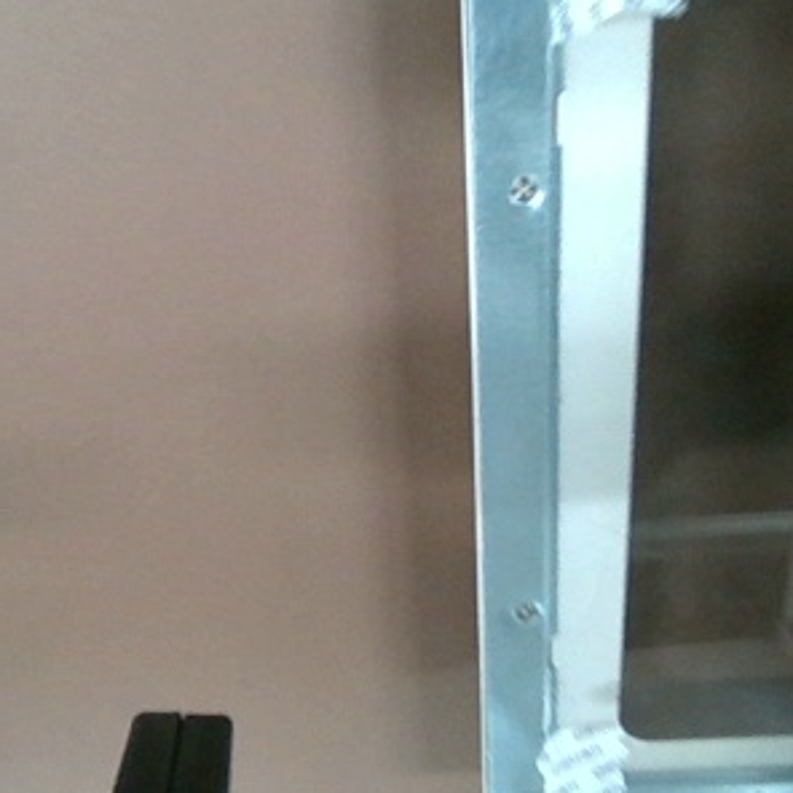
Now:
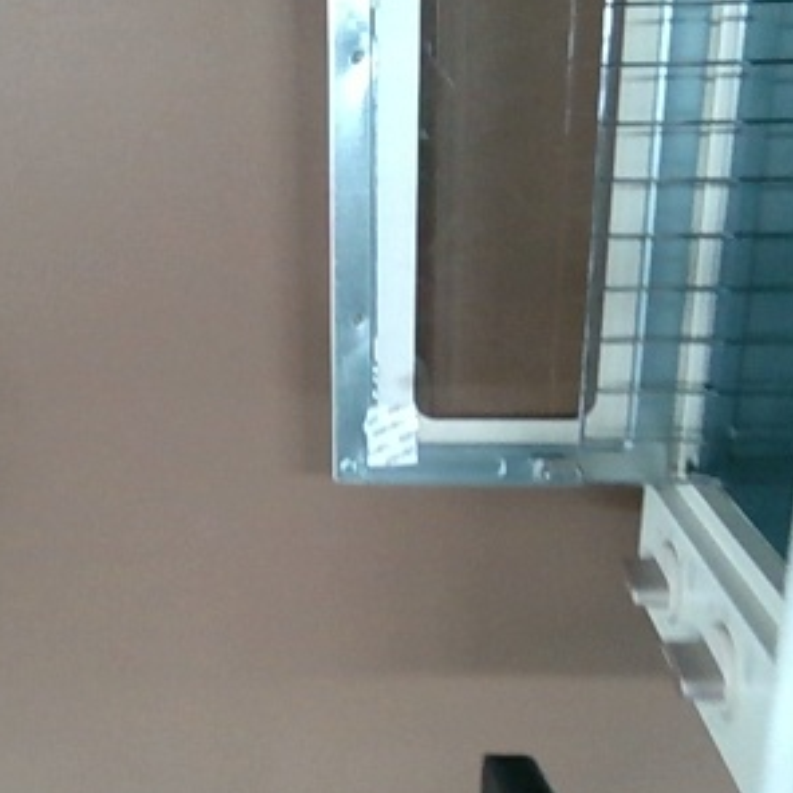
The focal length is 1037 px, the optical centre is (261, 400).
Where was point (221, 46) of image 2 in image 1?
[249, 152]
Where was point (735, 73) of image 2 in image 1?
out of view
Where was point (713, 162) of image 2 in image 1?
out of view
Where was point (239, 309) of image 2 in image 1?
[309, 561]
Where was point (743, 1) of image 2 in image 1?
out of view
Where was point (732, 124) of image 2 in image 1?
out of view
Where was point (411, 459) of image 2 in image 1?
out of view
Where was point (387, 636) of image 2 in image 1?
out of view
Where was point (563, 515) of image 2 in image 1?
out of view
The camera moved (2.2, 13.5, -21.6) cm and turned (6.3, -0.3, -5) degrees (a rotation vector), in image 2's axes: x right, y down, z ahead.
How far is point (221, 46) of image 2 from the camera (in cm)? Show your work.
In image 1: (249, 152)
Lens distortion: small
With the camera's turn undone = (249, 152) rotated by (-6.3, 0.3, 5) degrees = (271, 270)
Shift in y = 270 − 46 = 224 px
Pixels from centre = 270 − 400 = -130 px
Depth = (focal length × move down − pixels from centre × move ahead) ÷ shift = (1037 × 13.5 − (-130) × (-21.6)) ÷ 224 = (13999.5 − 2808) ÷ 224 = 11191.5 ÷ 224 = 50.0 cm
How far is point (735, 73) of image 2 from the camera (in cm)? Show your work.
In image 1: out of view, so can't triangulate
Estimated depth ≈ 44.2 cm
